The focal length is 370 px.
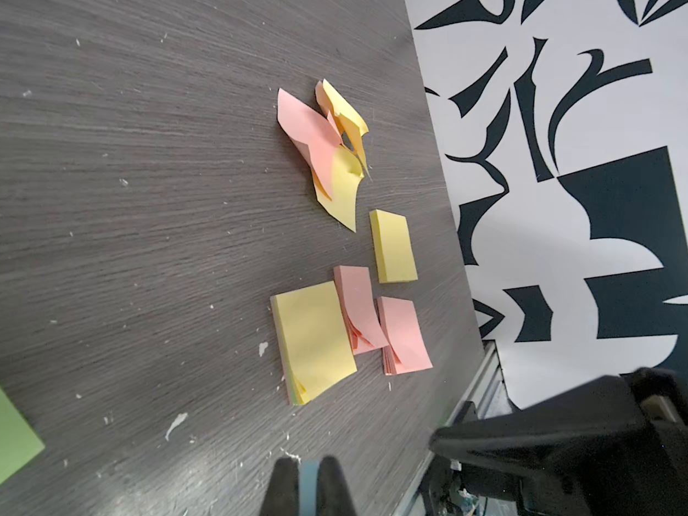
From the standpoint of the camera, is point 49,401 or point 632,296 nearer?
point 49,401

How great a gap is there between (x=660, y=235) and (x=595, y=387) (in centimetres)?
59.8

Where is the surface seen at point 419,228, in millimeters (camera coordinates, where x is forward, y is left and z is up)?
(542, -103, 38)

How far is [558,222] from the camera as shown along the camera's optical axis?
68.7 centimetres

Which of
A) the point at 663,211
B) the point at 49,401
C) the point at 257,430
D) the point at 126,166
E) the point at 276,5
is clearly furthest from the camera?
the point at 663,211

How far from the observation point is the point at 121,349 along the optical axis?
0.555 ft

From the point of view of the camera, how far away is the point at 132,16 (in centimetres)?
20.9

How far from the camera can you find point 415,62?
0.675 metres

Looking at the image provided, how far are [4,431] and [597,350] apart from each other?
795 millimetres

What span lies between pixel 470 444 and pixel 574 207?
2.062 feet

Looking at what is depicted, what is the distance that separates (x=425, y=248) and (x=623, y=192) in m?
0.341

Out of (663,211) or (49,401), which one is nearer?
(49,401)

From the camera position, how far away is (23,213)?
0.478 feet

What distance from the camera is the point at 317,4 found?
0.406 metres

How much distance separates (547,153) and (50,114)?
2.350 ft

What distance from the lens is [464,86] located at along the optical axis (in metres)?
0.732

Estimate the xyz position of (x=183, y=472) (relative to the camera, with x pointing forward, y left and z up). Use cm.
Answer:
(18.4, 8.6, -10.8)

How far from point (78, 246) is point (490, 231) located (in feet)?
2.315

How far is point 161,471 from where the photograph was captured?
6.88 inches

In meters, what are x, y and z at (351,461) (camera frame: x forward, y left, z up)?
(0.311, -0.006, -0.163)

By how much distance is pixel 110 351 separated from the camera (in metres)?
0.165

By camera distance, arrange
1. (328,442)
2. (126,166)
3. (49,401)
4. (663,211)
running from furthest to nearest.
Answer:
(663,211)
(328,442)
(126,166)
(49,401)

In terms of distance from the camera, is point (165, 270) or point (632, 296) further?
point (632, 296)
